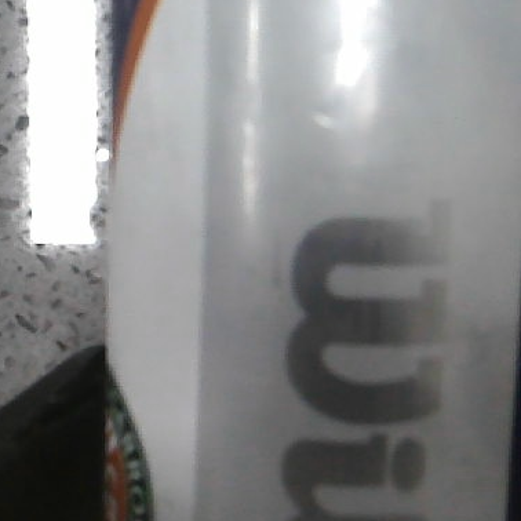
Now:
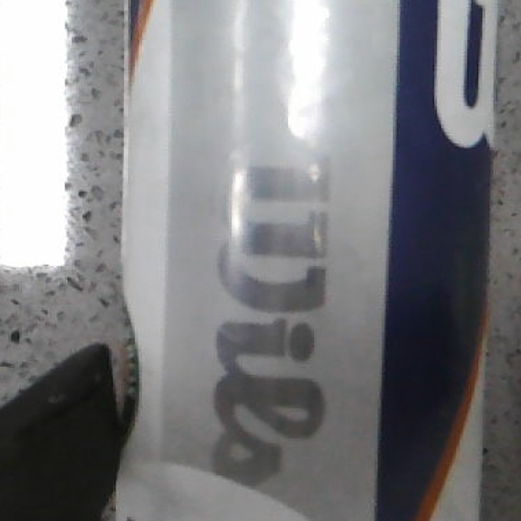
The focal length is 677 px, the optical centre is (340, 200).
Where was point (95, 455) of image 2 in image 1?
on the gripper
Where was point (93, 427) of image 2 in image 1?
on the gripper
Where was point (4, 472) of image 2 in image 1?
on the gripper
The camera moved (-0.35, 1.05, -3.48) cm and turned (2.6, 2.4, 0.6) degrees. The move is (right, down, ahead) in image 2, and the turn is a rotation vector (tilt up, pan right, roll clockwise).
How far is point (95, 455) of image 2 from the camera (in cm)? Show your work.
Match in image 1: it moves with the camera, so can't triangulate
Depth by eye ≈ 10.3 cm
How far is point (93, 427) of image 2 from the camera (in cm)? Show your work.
Match in image 1: it moves with the camera, so can't triangulate
Depth by eye ≈ 10.2 cm
